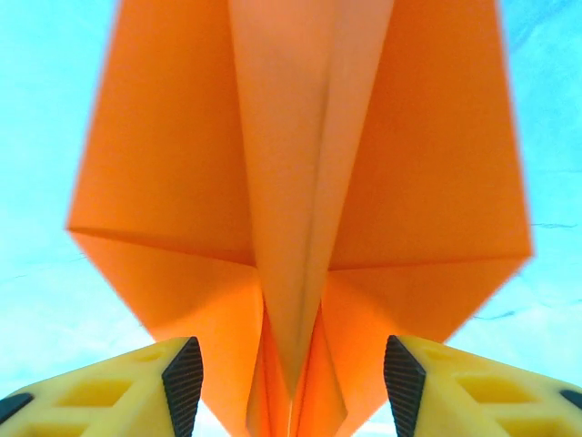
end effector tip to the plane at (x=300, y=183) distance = 44 mm
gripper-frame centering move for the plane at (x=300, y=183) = right by 2 mm, then up by 40 mm
